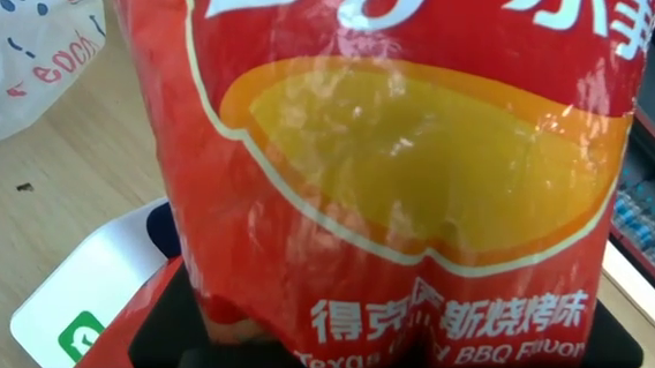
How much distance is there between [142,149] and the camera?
0.775 ft

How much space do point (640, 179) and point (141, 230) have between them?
7.017ft

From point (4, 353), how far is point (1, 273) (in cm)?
3.0

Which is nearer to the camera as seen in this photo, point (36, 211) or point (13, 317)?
point (13, 317)

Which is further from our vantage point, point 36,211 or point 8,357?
point 36,211

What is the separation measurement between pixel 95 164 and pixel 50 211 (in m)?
0.042

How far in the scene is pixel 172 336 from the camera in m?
0.071

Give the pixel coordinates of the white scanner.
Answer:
(95,310)

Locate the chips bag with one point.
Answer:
[394, 149]

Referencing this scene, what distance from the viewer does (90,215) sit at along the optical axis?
17.8 centimetres

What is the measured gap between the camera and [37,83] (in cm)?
16.4

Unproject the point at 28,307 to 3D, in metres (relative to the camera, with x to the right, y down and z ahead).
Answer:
(-0.097, 0.040, 0.123)

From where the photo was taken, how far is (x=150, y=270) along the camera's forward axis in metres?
0.119

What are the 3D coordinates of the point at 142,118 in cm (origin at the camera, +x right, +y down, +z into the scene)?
(-12.6, -4.5, 25.8)

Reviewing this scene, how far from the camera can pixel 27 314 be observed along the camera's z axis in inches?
4.84

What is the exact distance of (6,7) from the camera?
13.7 cm

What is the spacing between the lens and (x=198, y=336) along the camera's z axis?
0.070 meters

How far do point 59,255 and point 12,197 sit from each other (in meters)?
0.032
